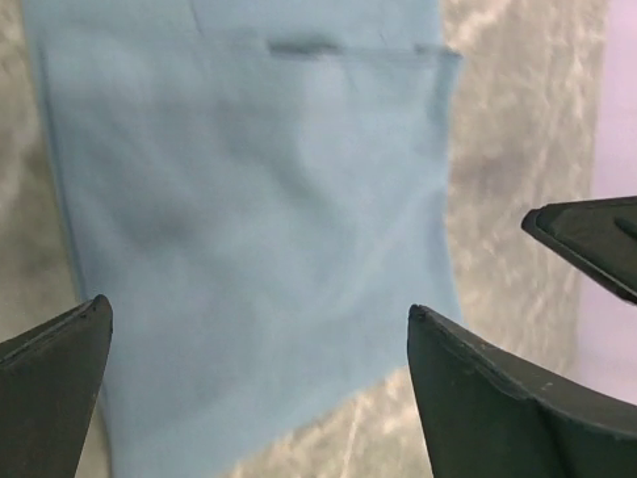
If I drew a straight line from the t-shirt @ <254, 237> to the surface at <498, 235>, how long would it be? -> I get 29.9 centimeters.
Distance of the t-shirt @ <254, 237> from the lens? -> It's roughly 27.9 centimeters from the lens.
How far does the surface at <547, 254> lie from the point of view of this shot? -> It's 59.3 centimeters away.
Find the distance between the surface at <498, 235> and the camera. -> Around 49.8 centimeters.
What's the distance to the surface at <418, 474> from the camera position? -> The depth is 45.2 centimeters.
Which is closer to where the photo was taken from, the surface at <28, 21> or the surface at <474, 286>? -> The surface at <28, 21>, by the look of it.
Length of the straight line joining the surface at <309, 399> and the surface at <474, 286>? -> Roughly 21.6 centimeters.
